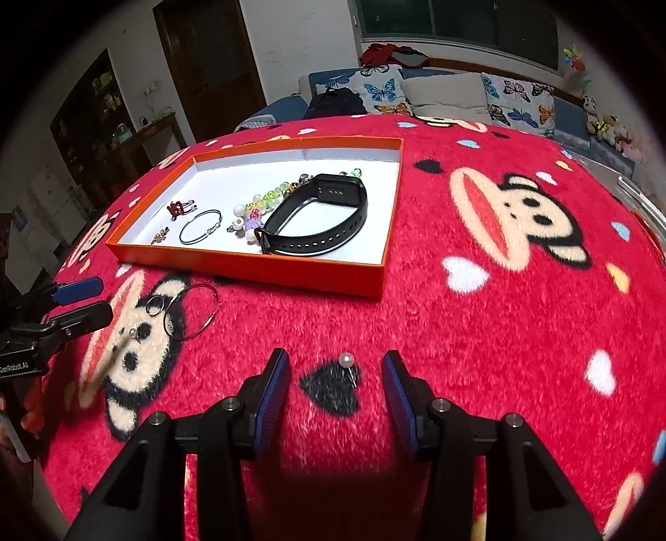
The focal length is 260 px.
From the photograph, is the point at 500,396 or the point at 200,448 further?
the point at 500,396

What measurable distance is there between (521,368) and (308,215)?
7.37 inches

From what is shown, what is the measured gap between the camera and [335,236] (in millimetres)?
171

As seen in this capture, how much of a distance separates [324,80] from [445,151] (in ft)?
5.365

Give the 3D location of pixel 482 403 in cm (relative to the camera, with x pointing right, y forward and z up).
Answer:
(7.1, 9.8, -5.5)

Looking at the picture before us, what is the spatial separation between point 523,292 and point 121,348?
0.295 metres

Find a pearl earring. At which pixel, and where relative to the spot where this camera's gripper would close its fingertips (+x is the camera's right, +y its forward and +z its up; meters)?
[132, 331], offset (-0.161, 0.026, 0.002)

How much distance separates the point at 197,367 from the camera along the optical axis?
0.132 metres

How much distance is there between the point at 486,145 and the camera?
26.5 centimetres

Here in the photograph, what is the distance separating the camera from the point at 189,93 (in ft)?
5.153

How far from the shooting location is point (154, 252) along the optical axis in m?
0.174

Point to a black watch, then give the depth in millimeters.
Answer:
(320,220), 199 millimeters

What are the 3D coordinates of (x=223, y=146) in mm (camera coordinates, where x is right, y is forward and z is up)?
(-216, 412, 277)

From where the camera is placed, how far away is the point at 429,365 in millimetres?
118

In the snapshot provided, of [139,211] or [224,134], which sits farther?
[224,134]

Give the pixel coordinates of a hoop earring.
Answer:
(201,227)

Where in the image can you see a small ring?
(155, 306)

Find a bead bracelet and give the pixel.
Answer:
(257,204)

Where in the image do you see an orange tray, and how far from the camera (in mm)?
[249,266], 151 mm

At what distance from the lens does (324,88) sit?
1.320 metres

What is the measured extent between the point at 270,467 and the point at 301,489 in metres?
0.018

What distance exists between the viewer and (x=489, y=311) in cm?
13.0

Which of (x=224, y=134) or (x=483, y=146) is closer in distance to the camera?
(x=483, y=146)
